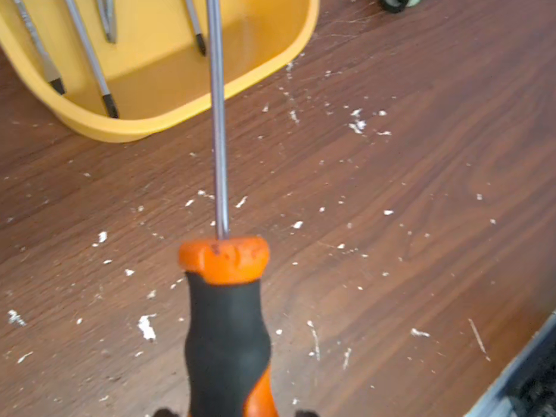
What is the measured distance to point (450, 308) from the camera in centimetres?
34.2

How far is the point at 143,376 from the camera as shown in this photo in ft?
0.74

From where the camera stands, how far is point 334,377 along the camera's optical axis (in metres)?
0.29

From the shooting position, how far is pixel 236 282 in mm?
74

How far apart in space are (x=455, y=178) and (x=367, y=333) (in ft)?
0.49

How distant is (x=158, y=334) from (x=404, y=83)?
26.3 centimetres

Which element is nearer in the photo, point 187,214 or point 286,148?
point 187,214

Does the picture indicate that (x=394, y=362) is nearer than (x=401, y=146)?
Yes

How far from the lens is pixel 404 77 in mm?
341

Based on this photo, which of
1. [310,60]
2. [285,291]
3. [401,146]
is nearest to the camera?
[285,291]

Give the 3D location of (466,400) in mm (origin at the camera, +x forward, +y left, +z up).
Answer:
(342, -145, -141)

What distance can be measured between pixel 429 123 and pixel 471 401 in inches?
8.28

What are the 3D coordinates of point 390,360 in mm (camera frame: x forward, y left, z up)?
(310, -80, -104)

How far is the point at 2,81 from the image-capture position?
201mm

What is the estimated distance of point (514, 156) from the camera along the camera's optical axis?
0.40 m

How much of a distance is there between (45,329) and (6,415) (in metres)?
0.04

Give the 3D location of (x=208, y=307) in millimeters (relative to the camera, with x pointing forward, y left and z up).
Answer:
(74, 13, -17)

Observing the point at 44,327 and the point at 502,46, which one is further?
the point at 502,46

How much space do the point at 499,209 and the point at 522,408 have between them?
0.504ft

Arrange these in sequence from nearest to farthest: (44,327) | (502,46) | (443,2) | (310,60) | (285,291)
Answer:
1. (44,327)
2. (285,291)
3. (310,60)
4. (443,2)
5. (502,46)

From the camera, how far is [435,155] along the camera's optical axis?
1.147ft

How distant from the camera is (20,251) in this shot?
20.1 centimetres

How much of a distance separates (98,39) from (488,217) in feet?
1.11
